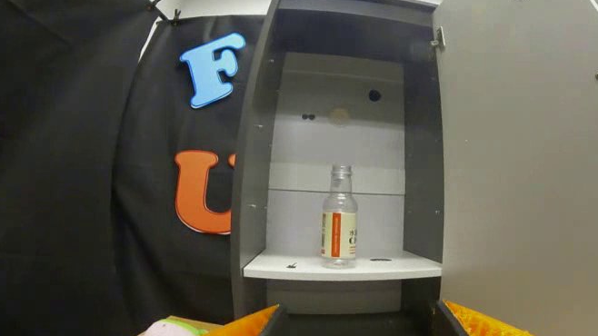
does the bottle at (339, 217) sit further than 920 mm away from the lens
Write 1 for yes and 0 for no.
0
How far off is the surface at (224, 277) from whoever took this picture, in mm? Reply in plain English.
Depth: 835 mm.
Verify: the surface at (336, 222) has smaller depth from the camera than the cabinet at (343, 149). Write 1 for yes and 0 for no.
1
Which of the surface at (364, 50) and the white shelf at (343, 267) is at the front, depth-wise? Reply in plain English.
It's the white shelf at (343, 267).
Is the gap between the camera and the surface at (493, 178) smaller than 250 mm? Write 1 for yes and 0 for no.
0
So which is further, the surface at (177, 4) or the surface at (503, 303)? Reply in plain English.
I think the surface at (177, 4).
